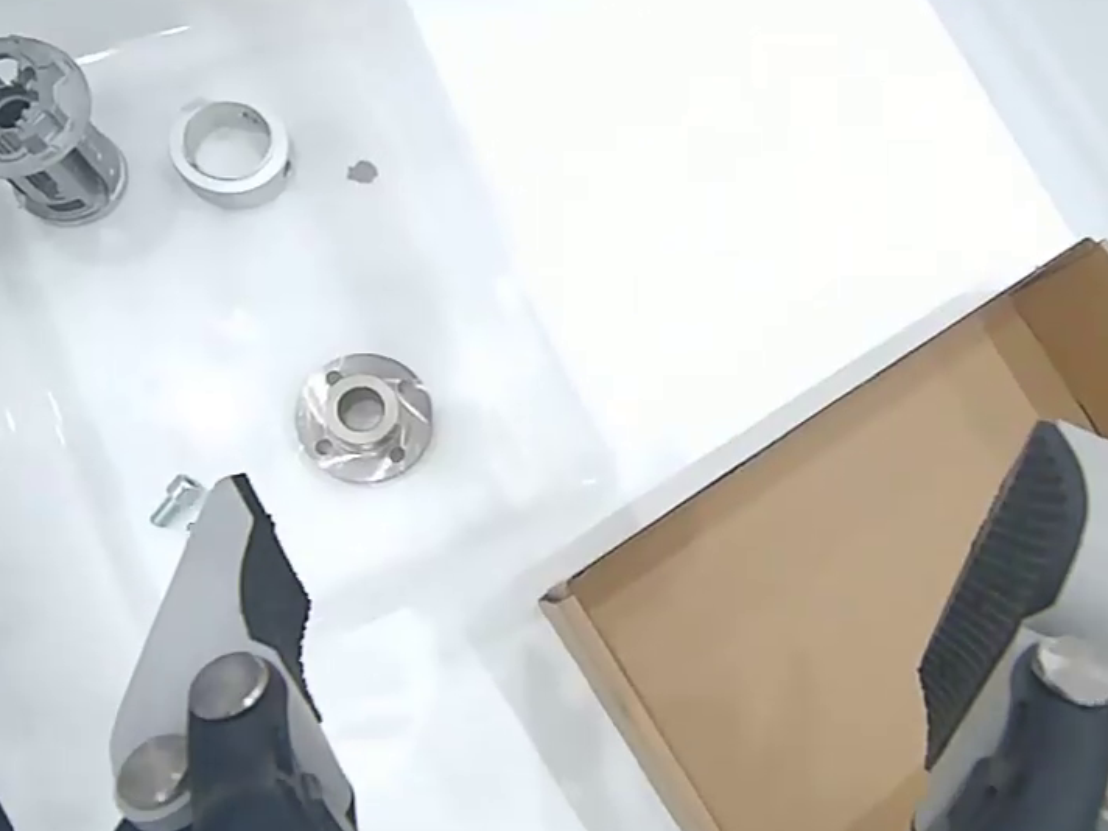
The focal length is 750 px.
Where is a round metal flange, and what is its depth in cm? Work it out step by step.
Location: (366, 408)
Opposite edges: (296, 418), (431, 418)
Size in the image = 431 - 296 = 135 px
Actual size ~ 5.4 cm
Depth = focal length * actual size / size in the image = 750 * 5.4 / 135 = 30.0 cm
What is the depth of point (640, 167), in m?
0.384
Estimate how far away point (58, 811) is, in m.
0.261
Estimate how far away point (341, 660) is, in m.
0.295
